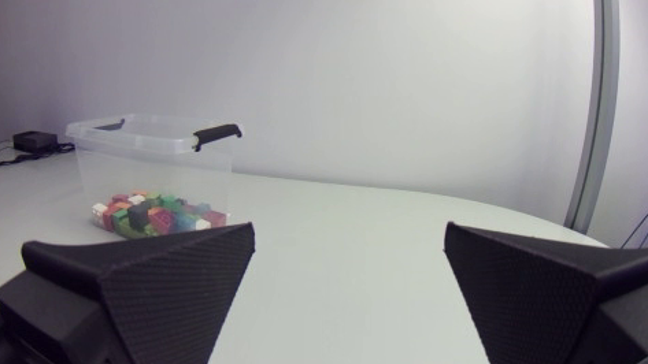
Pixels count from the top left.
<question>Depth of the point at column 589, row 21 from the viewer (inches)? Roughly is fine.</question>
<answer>23 inches</answer>
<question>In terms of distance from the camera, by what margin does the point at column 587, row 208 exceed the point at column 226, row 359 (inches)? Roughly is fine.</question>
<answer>11 inches</answer>
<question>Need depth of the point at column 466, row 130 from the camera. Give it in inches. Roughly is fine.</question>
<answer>30 inches</answer>
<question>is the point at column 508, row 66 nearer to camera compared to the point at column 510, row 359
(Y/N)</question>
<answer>N</answer>
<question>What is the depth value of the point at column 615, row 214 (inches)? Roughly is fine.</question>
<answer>29 inches</answer>
